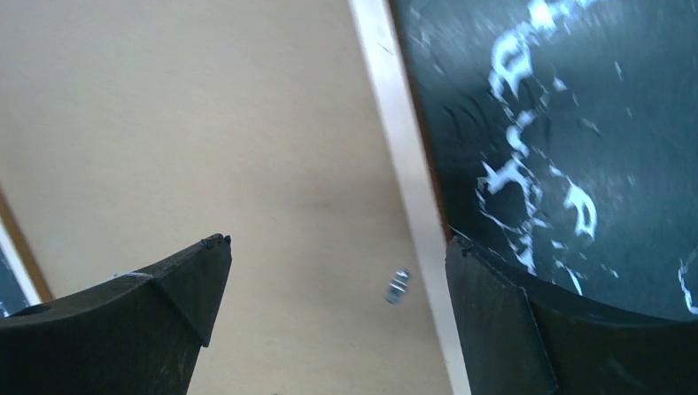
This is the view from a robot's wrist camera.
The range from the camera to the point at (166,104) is 22 centimeters.
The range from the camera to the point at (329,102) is 19 centimeters.
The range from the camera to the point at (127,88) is 23 centimeters.
